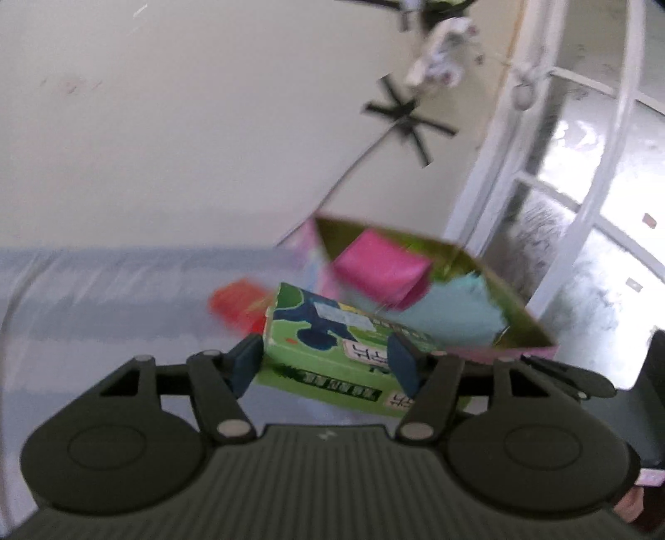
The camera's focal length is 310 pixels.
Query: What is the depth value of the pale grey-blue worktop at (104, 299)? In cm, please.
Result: Depth: 26.4 centimeters.
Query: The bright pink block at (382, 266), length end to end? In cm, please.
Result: Looks like 9.8 centimeters.
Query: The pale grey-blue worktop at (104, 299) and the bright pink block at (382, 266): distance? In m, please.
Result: Looks like 0.304 meters.
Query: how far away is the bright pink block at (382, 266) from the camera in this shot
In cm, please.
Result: The camera is 32.1 centimeters from the bright pink block at (382, 266).
